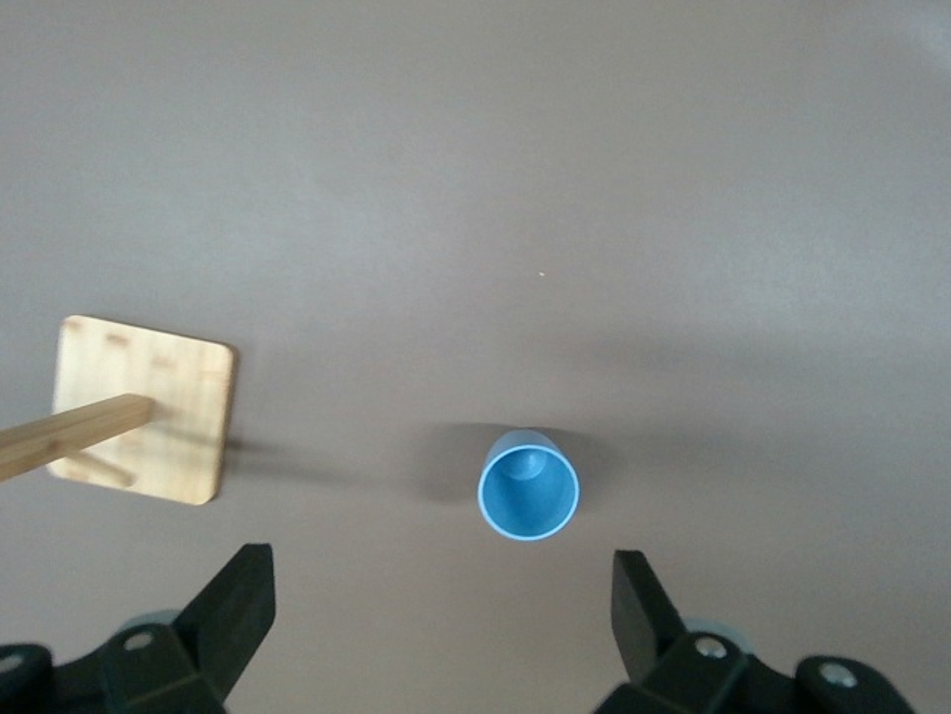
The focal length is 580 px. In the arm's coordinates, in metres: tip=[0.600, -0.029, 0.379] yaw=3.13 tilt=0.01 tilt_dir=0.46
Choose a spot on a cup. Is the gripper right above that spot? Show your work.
Cup: at (529, 490)
Spot straight below the gripper: (473, 391)
Gap right in the picture: about 0.051 m
Gap up in the picture: about -0.090 m
Picture right, in the arm's axes = (cos(yaw), sin(yaw)) = (cos(3.13), sin(3.13)) = (-1.000, 0.012)
Picture up, in the arm's axes = (-sin(yaw), cos(yaw)) = (-0.012, -1.000)
Move = gap right * picture right + gap up * picture up = 0.051 * (-1.000, 0.012) + (-0.090) * (-0.012, -1.000) = (-0.050, 0.091) m
Goal = tip + move = (0.600, -0.029) + (-0.050, 0.091) = (0.550, 0.062) m
Length of the move = sqrt((-0.050)^2 + 0.091^2) = 0.104 m
Lined up (within 0.02 m)? 0.104 >= 0.02, so no
